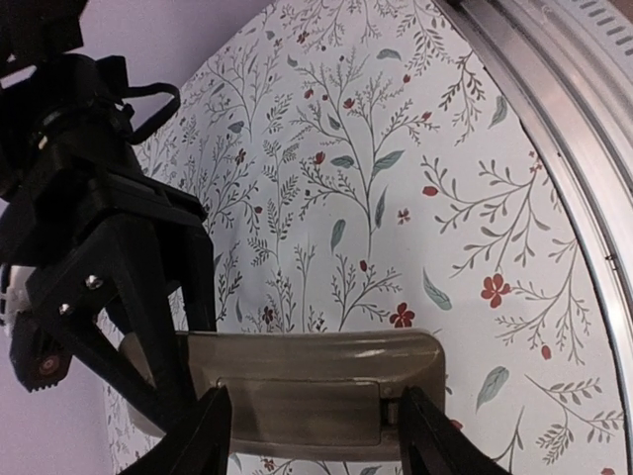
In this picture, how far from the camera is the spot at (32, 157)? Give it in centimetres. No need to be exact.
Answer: 12 centimetres.
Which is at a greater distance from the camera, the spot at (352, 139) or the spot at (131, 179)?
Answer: The spot at (352, 139).
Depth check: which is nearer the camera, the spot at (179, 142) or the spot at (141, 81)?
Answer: The spot at (179, 142).
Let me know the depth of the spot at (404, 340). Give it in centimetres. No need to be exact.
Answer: 10 centimetres.
